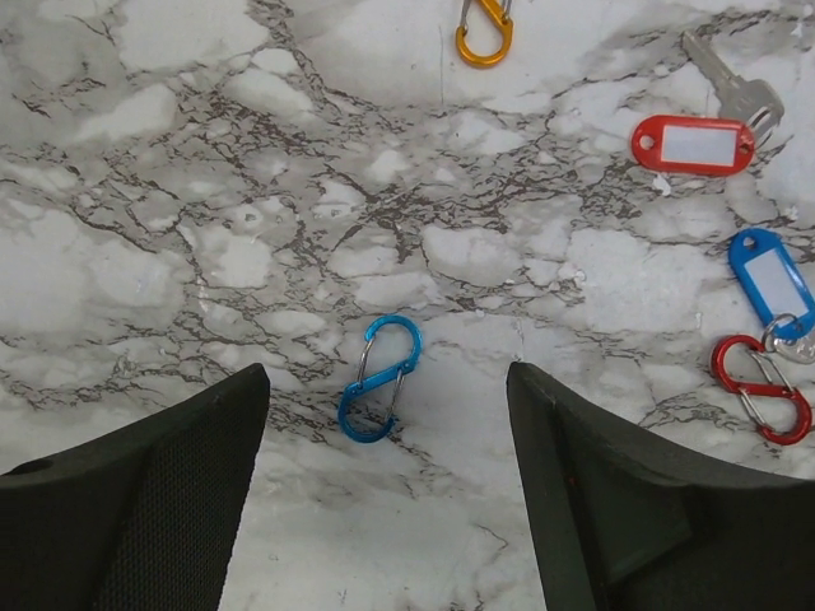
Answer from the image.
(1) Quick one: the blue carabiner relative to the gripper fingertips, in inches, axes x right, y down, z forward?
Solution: (-0.5, 0.4, 1.8)
